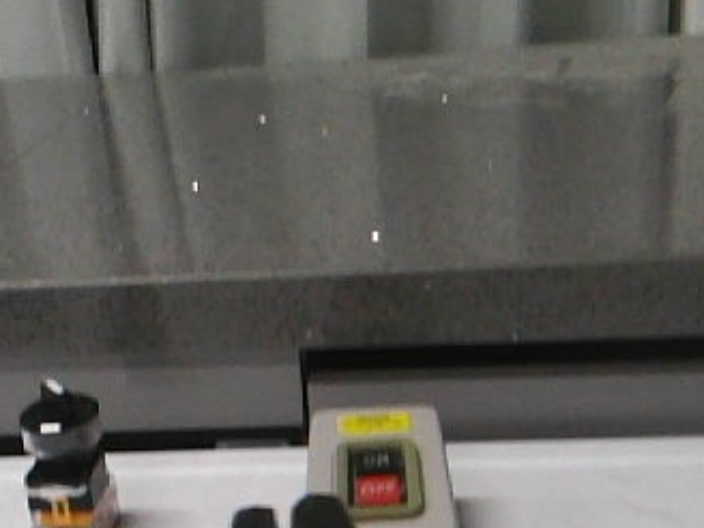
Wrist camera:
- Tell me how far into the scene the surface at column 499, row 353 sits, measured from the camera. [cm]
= 52.8
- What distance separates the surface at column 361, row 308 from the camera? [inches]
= 19.8
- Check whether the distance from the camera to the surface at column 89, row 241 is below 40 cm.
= No
